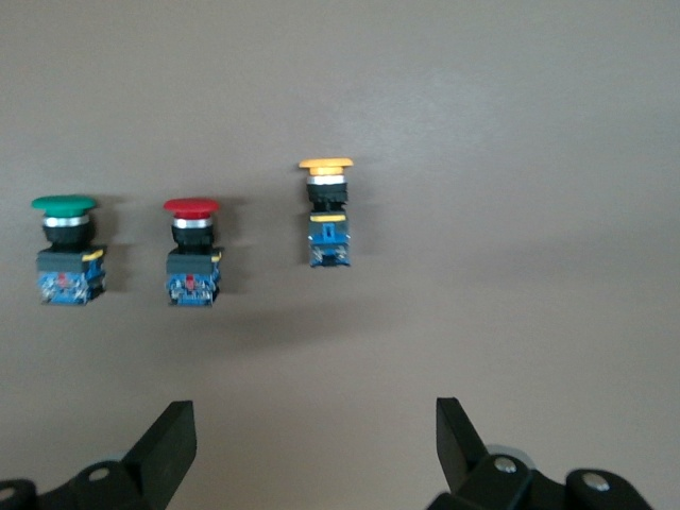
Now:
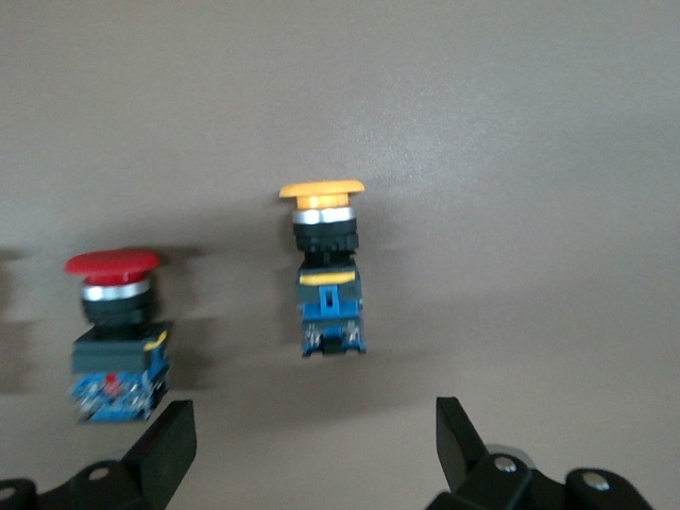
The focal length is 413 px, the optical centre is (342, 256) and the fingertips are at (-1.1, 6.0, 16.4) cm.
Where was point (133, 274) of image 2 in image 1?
[204, 213]
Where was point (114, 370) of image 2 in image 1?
[191, 273]
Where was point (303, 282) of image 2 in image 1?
[312, 219]
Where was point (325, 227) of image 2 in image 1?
[327, 187]
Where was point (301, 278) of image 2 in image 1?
[311, 218]
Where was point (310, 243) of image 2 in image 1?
[317, 197]
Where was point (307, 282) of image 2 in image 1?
[315, 219]
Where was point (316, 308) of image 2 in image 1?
[320, 237]
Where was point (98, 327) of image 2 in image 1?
[181, 246]
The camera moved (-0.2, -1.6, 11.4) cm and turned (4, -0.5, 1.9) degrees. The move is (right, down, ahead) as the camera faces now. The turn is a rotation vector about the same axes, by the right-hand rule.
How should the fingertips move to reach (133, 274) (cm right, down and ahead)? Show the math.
Match in image 1: (204, 213)
Lens distortion: small
Corrected for the turn = (204, 213) rotated by (-4, 0.5, -1.9) degrees = (208, 247)
Shift in x = 208 − 133 = 75 px
Pixels from centre = 208 − 342 = -134 px
Depth = (focal length × move right − pixels from centre × move ahead) ÷ shift = (413 × (-0.2) − (-134) × 11.4) ÷ 75 = (-82.6 − (-1527.6)) ÷ 75 = 1445 ÷ 75 = 19.3 cm
Right of the camera = (x − centre x) × depth ÷ focal length = (133 − 342) × 19.3 ÷ 413 = -9.8 cm
Down from the camera = (y − centre y) × depth ÷ focal length = (274 − 256) × 19.3 ÷ 413 = 0.8 cm
Offset = (right, down, depth) − fingertips = (-9.8, 0.8, 19.3) − (-1.1, 6.0, 16.4) = (-8.7, -5.2, 2.9) cm
Between the fingers? no
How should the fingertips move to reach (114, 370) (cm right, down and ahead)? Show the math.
Match in image 1: (191, 273)
Lens distortion: small
Corrected for the turn = (191, 273) rotated by (-4, 0.5, -1.9) degrees = (195, 307)
Shift in x = 195 − 114 = 81 px
Pixels from centre = 195 − 342 = -147 px
Depth = (focal length × move right − pixels from centre × move ahead) ÷ shift = (413 × (-0.2) − (-147) × 11.4) ÷ 81 = (-82.6 − (-1675.8)) ÷ 81 = 1593.2 ÷ 81 = 19.7 cm
Right of the camera ≈ -11.0 cm
Down from the camera ≈ 5.5 cm
Offset = (right, down, depth) − fingertips = (-11.0, 5.5, 19.7) − (-1.1, 6.0, 16.4) = (-9.9, -0.5, 3.3) cm
Between the fingers? no
